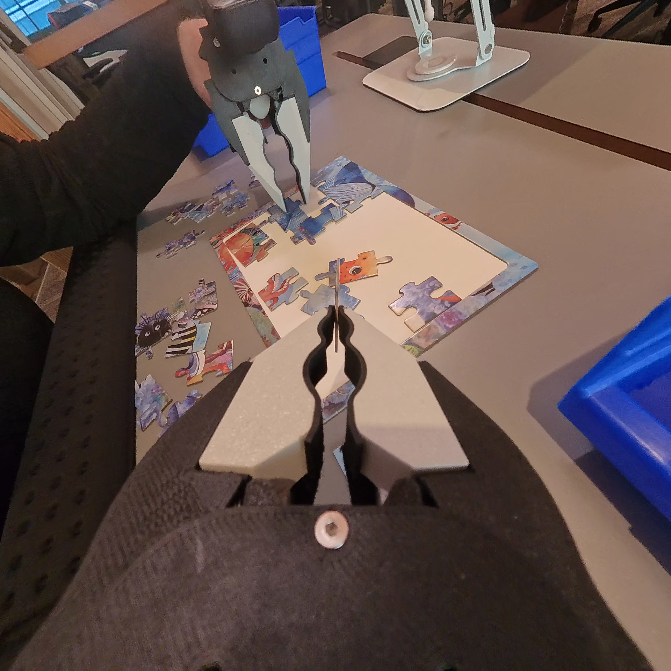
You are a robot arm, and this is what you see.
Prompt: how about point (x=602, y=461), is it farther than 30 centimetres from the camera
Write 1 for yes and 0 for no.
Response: 0

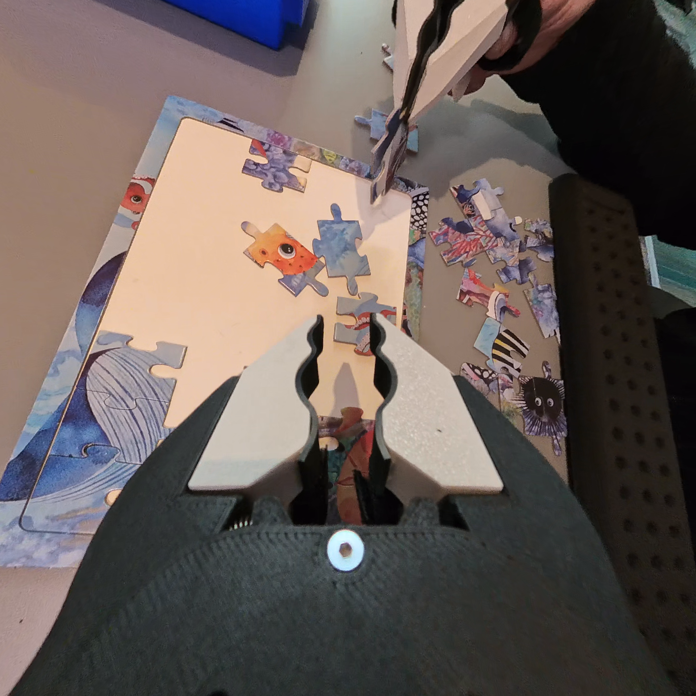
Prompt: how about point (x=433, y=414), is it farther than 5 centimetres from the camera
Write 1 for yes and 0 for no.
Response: 1

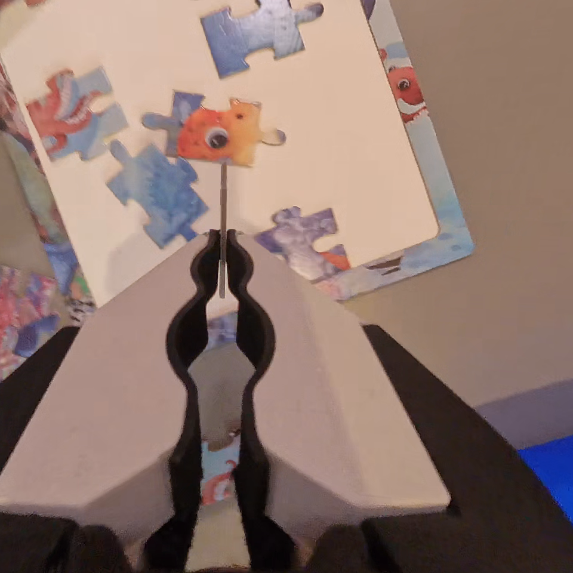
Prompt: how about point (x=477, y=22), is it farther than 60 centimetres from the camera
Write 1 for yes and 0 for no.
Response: 0

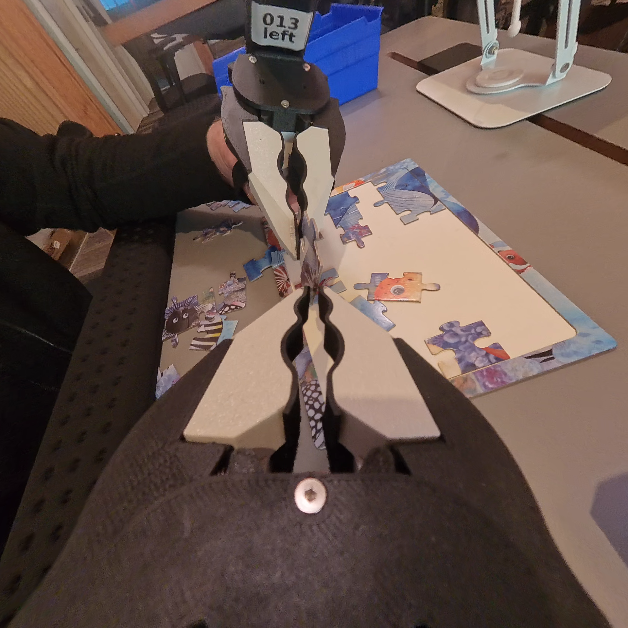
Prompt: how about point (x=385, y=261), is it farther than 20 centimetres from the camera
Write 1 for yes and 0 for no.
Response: 1

